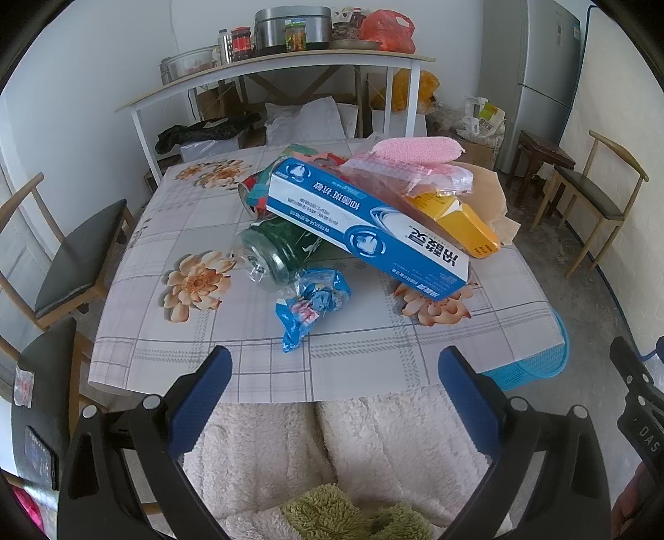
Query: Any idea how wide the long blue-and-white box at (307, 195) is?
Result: around 5.6 centimetres
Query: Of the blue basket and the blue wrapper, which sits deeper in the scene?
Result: the blue basket
